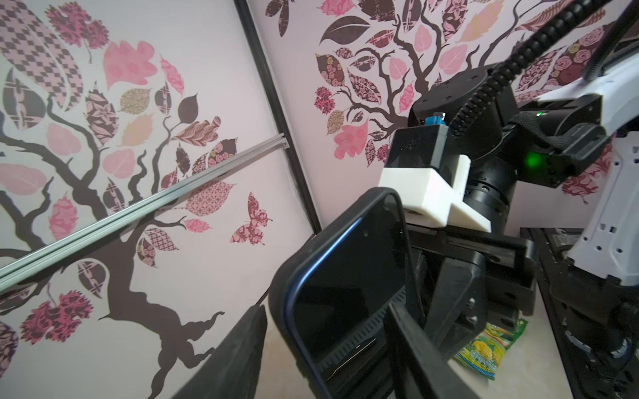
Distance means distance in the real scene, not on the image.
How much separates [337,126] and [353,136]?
69 mm

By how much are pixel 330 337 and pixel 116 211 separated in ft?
1.934

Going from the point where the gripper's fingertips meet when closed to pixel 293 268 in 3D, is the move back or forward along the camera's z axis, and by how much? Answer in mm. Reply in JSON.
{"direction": "back", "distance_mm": 17}

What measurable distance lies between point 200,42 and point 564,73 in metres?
0.927

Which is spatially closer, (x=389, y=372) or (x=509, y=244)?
(x=389, y=372)

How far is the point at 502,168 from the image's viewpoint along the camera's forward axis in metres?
0.204

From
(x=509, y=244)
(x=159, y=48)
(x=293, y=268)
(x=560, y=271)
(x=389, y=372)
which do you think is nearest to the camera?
(x=293, y=268)

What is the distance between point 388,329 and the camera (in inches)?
3.65

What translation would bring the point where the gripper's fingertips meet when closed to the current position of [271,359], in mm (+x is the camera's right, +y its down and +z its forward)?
(-126, 335, 451)

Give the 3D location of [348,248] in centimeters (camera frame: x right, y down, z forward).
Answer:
(1.0, 2.2, 8.9)

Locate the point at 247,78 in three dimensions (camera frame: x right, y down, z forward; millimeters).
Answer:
(-271, -375, 801)

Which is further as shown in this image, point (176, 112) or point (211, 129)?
point (211, 129)

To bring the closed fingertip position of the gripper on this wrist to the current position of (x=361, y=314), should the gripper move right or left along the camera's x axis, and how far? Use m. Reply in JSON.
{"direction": "right", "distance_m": 0.018}

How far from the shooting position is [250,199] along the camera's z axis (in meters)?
0.803

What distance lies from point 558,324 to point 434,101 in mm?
521

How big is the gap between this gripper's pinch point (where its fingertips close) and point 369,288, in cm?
2.5

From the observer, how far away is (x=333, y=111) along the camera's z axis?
0.792 m

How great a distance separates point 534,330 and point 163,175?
0.872m

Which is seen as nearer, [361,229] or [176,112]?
[361,229]

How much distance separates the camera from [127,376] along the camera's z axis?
0.490 metres

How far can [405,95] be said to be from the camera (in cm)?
65.9

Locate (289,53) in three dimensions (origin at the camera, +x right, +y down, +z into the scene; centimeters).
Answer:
(-11.9, -45.2, 78.6)

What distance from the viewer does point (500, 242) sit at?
146 mm

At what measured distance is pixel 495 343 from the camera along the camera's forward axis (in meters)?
0.405

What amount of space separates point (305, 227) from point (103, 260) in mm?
674

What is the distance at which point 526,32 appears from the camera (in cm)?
49.3

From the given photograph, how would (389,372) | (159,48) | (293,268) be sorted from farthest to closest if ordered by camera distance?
1. (159,48)
2. (389,372)
3. (293,268)
